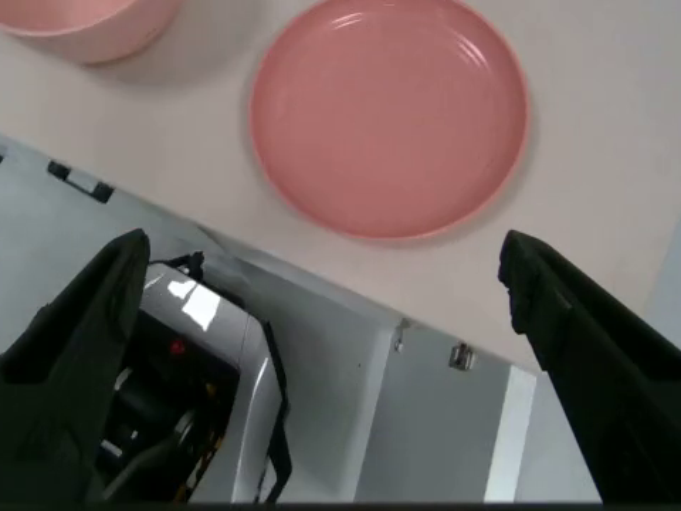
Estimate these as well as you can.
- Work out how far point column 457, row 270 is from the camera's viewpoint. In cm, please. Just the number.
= 29.3
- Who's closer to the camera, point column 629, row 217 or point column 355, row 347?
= point column 629, row 217
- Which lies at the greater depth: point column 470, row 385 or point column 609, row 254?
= point column 470, row 385
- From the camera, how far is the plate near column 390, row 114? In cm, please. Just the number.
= 30.9
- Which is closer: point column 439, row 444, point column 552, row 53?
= point column 552, row 53
